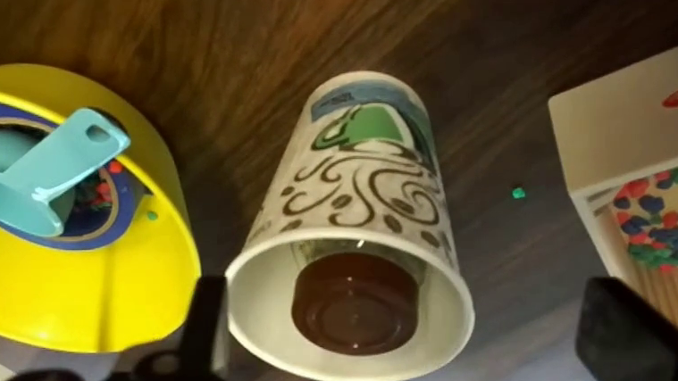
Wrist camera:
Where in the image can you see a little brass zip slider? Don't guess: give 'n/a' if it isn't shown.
n/a
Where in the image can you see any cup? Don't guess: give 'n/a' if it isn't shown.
(369, 177)
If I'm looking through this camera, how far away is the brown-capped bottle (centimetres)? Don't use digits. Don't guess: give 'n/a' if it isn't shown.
twenty-two centimetres
